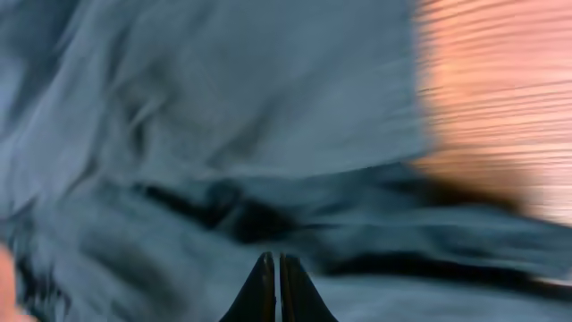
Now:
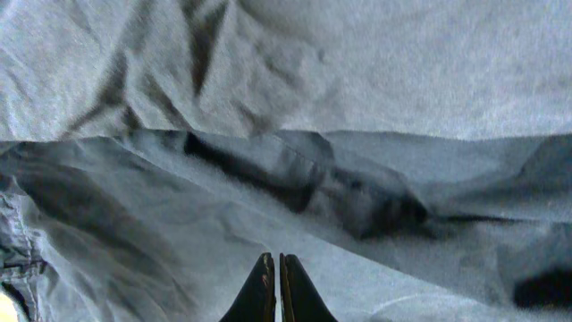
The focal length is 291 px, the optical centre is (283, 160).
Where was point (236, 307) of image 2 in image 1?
on the gripper
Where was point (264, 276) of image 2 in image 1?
on the gripper
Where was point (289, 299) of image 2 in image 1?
on the gripper
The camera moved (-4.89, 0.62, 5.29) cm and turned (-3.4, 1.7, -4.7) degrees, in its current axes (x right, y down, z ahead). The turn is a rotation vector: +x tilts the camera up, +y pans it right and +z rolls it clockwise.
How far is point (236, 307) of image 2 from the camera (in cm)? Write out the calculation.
Same point in image 1: it moves with the camera, so can't triangulate
Depth ≈ 6.0 cm
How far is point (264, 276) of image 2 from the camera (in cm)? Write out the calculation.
Same point in image 1: it moves with the camera, so can't triangulate
Depth ≈ 7.4 cm
